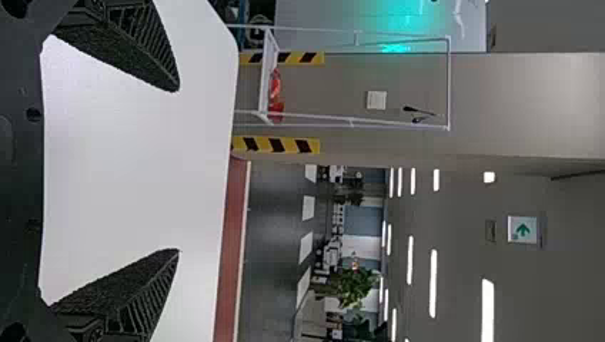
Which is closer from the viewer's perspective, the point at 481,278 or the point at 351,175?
the point at 481,278

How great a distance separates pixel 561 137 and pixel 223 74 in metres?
2.167

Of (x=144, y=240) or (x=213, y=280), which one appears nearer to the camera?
(x=144, y=240)

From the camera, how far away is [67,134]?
25.5 cm

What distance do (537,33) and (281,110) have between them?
2751 millimetres

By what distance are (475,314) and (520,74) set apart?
3319mm

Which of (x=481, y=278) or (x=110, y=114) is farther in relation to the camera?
(x=481, y=278)

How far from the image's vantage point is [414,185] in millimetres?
8496

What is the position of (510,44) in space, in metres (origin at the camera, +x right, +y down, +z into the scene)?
(2.389, -1.441, 3.522)

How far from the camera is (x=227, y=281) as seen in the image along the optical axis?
269.6 cm

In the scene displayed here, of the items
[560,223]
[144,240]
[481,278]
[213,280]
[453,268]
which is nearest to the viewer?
[144,240]

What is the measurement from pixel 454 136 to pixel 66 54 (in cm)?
207.6

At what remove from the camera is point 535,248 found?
9.035 ft

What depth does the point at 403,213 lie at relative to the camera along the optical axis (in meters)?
9.849

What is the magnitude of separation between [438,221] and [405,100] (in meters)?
4.617

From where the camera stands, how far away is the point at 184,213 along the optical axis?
437 mm

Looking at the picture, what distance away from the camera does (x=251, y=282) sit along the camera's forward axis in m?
3.419

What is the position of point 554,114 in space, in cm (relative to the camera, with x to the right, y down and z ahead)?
(154.9, -33.9, 188.1)

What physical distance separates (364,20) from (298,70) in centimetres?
59.9

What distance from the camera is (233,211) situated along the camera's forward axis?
278.0 cm

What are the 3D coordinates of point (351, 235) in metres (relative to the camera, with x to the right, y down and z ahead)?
(2.228, 3.007, 14.027)

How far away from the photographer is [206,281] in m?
0.511

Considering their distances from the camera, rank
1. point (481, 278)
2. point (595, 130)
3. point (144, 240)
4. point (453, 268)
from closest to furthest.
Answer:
point (144, 240) < point (595, 130) < point (481, 278) < point (453, 268)
